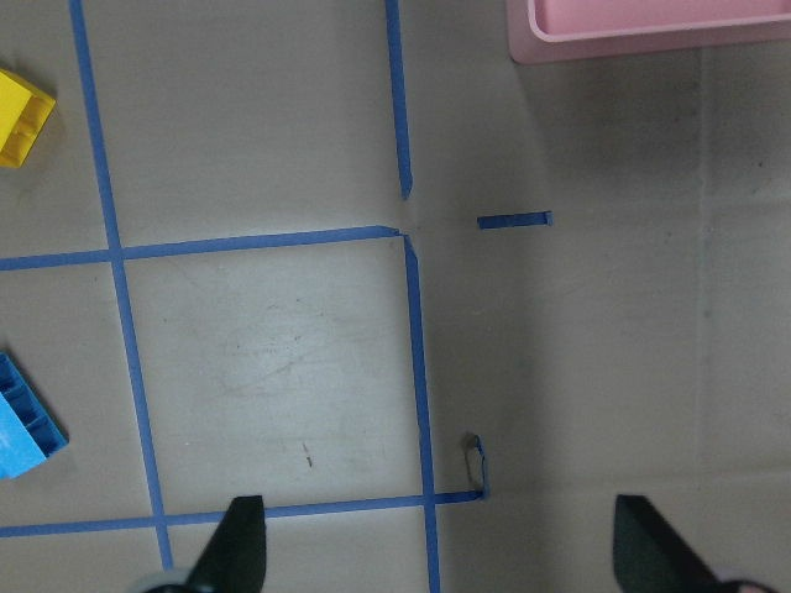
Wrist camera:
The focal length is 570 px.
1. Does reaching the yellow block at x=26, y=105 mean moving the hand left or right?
Left.
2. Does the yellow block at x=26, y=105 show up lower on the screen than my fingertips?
No.
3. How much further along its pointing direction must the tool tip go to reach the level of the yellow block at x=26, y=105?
27.7 centimeters.
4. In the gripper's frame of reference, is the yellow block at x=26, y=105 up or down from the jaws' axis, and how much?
Up 16.9 centimeters.
